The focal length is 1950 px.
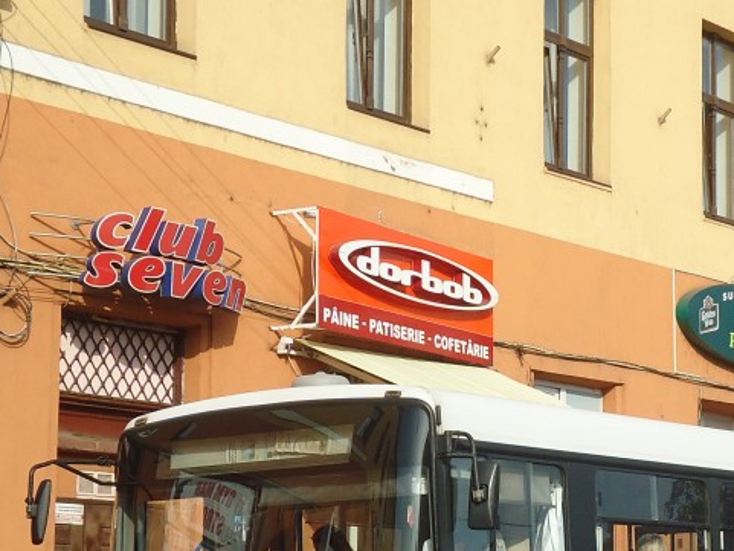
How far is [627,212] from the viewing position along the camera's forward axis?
21389 mm

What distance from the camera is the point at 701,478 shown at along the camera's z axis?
1280 centimetres

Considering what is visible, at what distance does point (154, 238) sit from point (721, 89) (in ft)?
33.2

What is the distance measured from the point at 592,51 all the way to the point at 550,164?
1612mm

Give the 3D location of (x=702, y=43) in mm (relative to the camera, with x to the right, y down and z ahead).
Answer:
(3972, -2753, 23103)

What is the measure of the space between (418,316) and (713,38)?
7394 millimetres

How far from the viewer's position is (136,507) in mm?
11611

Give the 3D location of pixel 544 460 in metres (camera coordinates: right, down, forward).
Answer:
(1.05, 1.10, 11.59)

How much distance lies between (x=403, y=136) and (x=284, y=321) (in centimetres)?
259

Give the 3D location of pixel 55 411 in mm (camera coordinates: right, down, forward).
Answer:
(-2359, 1042, 15146)

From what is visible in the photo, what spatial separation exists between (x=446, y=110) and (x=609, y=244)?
286 centimetres

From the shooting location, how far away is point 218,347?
16.6 m

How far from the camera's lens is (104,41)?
52.7 ft

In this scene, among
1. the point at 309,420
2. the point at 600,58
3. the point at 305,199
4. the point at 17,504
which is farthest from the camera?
the point at 600,58

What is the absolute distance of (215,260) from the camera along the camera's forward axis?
635 inches

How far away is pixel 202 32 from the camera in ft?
55.4

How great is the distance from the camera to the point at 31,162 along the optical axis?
1527cm

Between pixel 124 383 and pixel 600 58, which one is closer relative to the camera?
pixel 124 383

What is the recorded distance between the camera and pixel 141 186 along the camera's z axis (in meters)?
16.1

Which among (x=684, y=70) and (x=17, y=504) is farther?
(x=684, y=70)

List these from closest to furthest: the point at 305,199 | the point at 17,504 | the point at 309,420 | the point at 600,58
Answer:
the point at 309,420
the point at 17,504
the point at 305,199
the point at 600,58

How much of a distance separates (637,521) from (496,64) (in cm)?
860

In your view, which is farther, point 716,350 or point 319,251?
point 716,350
